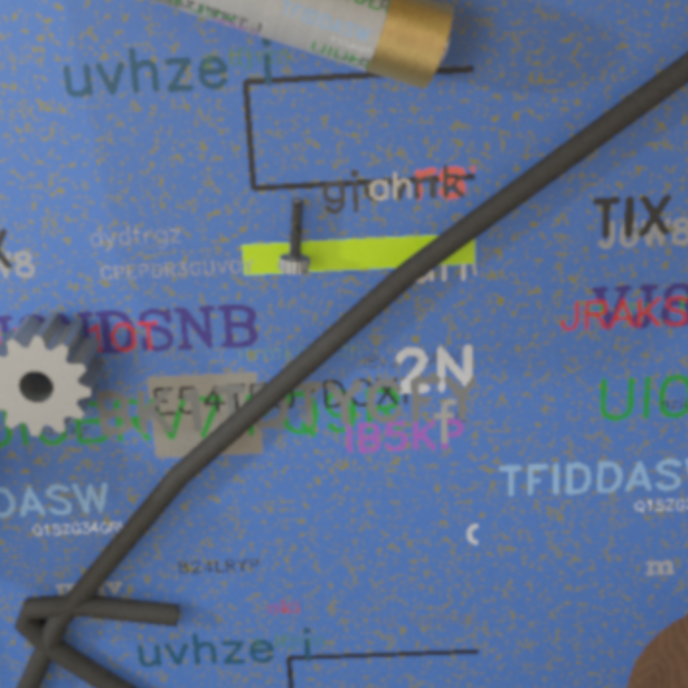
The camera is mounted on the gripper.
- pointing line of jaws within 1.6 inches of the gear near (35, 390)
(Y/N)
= N.
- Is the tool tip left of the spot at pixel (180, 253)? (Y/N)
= N.
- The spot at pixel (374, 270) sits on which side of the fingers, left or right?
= right
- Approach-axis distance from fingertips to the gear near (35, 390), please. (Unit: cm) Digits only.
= 14
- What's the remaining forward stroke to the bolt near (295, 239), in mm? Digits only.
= 143
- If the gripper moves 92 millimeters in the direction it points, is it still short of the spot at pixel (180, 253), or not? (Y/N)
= Y.
